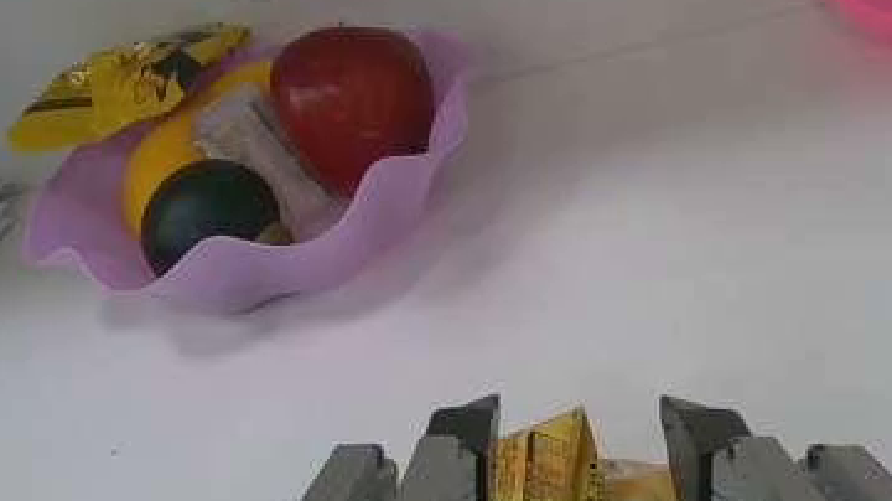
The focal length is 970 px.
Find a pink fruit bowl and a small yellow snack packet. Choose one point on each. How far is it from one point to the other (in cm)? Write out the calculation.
Pink fruit bowl: pixel (78, 226), depth: about 45.0 cm
Small yellow snack packet: pixel (127, 83), depth: about 46.7 cm
Offset across the image: about 7.1 cm
Depth offset = 46.7 - 45.0 = 1.7 cm
Distance = sqrt(offset across the image^2 + depth offset^2) = sqrt(7.1^2 + 1.7^2) = 7.3 cm
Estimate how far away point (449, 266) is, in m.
0.424
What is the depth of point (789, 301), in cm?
35.4
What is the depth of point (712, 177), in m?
0.431
